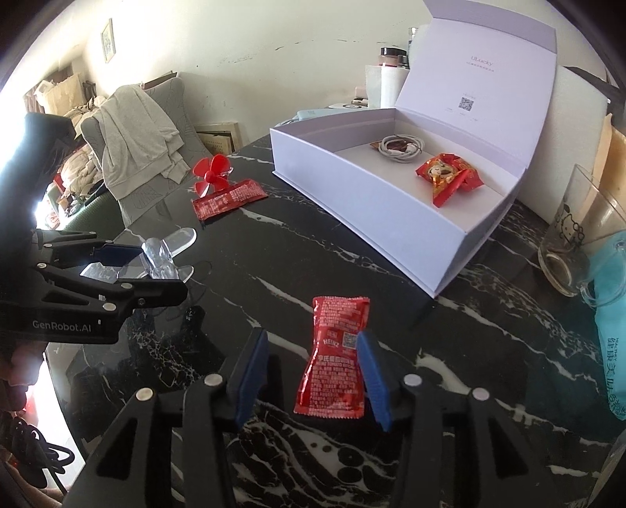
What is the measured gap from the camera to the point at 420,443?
4.7cm

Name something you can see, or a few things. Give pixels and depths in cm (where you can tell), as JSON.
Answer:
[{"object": "glass Hello Kitty mug", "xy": [575, 242]}, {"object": "red Heinz ketchup sachet", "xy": [337, 352], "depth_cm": 12.4}]

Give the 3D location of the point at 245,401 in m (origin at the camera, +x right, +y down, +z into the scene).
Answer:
(-0.023, 0.045, 0.072)

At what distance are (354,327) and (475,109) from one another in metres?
0.324

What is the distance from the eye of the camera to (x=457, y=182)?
0.637 ft

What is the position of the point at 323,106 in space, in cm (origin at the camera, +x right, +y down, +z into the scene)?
(3.4, -47.0, 57.1)

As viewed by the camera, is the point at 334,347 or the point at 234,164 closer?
the point at 334,347

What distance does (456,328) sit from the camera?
137mm

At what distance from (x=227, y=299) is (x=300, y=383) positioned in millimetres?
78

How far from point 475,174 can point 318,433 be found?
1.020 feet

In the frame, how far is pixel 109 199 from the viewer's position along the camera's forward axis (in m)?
0.622

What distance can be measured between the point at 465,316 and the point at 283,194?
0.661 ft

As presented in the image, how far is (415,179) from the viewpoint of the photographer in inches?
9.77

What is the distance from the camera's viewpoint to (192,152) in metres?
0.765

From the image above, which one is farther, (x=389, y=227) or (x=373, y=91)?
(x=373, y=91)

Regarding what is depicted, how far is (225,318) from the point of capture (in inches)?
5.96

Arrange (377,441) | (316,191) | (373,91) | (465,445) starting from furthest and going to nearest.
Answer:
(373,91)
(316,191)
(377,441)
(465,445)

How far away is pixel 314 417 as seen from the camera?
0.362ft
